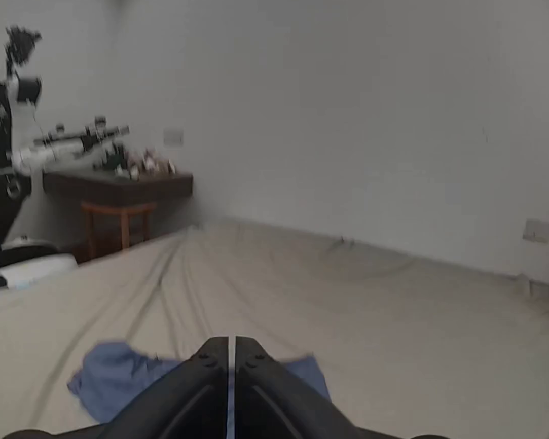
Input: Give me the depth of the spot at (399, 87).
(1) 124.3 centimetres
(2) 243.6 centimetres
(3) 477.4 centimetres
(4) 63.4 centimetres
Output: 1
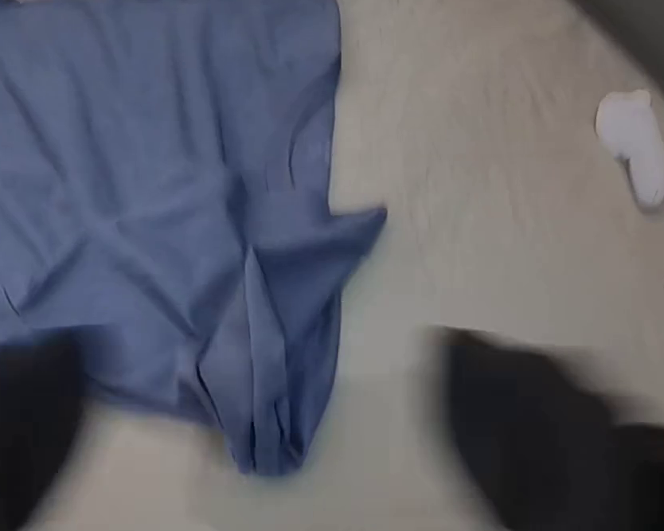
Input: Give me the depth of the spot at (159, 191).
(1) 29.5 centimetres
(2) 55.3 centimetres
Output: 1
